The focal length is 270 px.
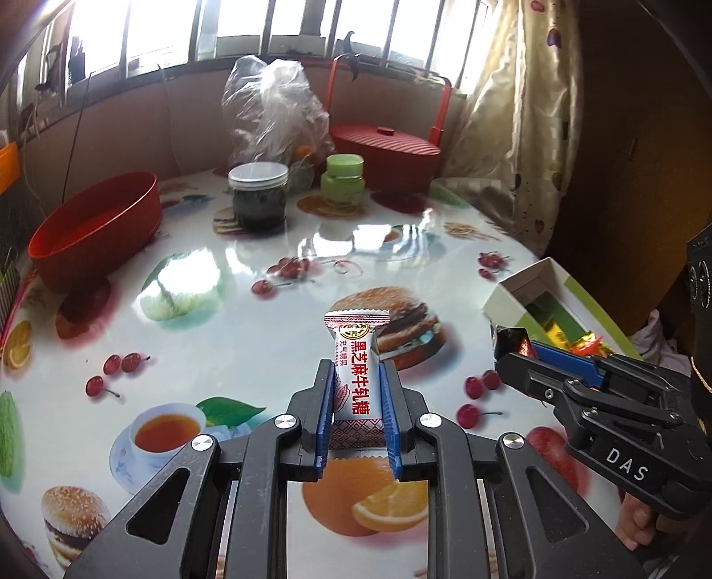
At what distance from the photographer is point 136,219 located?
0.729 ft

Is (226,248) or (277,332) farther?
(226,248)

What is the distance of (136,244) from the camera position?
9.19 inches

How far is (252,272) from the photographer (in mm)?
241

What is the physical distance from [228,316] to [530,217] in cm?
74.1

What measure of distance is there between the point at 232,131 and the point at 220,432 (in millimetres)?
403

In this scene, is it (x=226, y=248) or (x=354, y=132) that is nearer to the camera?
(x=226, y=248)

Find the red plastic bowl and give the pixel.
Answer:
[95, 232]

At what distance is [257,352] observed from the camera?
0.186 meters

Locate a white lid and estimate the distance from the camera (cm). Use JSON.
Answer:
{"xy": [258, 173], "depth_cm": 27.0}

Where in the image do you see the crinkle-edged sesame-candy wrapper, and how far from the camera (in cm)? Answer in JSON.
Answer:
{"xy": [356, 379], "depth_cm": 10.9}

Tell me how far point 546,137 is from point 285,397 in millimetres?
812

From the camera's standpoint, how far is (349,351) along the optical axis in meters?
0.118

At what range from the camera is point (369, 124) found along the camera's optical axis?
1.755 feet

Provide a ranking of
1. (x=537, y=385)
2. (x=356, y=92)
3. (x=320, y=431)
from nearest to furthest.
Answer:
1. (x=320, y=431)
2. (x=537, y=385)
3. (x=356, y=92)

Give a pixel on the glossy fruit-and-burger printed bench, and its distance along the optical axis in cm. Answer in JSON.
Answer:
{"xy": [222, 321], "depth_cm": 19.9}

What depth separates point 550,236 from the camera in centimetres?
62.3

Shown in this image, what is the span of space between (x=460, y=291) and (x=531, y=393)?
0.545ft

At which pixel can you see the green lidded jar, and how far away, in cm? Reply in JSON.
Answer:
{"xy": [342, 182], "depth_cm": 33.4}

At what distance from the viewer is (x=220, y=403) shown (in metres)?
0.154

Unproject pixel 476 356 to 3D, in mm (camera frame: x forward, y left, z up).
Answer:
(211, -103, -48)

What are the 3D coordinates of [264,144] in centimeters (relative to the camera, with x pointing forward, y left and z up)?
(31.6, 12.2, 21.1)
